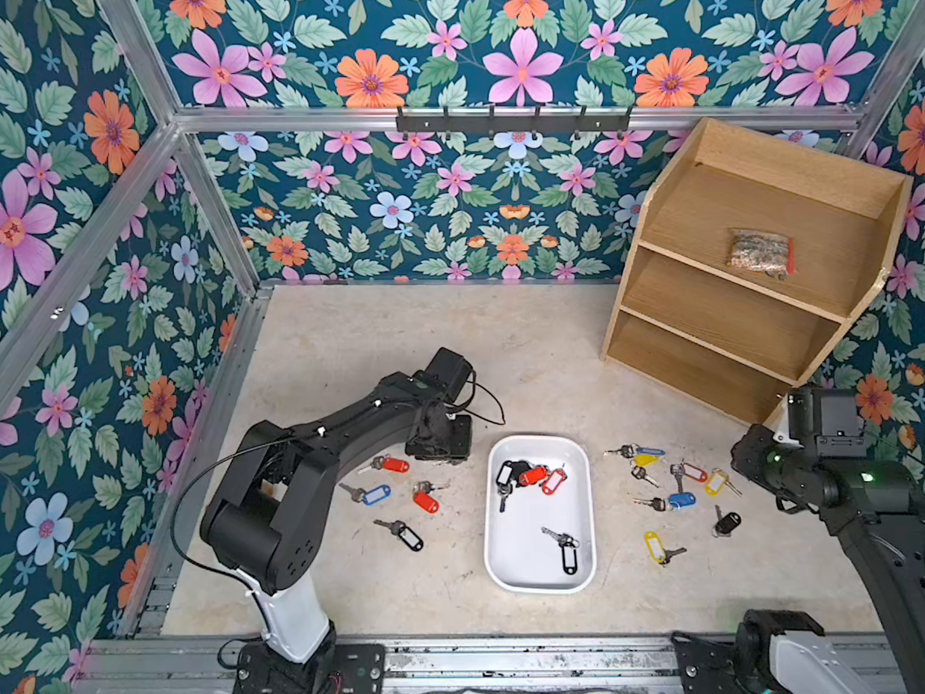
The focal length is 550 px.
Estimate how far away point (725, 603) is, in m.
0.814
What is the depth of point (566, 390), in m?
1.051
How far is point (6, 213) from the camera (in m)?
0.650
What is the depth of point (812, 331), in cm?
92.1
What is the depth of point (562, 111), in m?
0.949
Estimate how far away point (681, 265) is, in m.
0.824
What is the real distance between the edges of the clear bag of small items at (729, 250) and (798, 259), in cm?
9.7
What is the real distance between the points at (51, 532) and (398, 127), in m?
0.779
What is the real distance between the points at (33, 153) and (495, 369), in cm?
78.7
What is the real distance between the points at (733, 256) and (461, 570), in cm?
62.5
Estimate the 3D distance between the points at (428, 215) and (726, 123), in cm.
57.7
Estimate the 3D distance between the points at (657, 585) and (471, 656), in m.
0.296
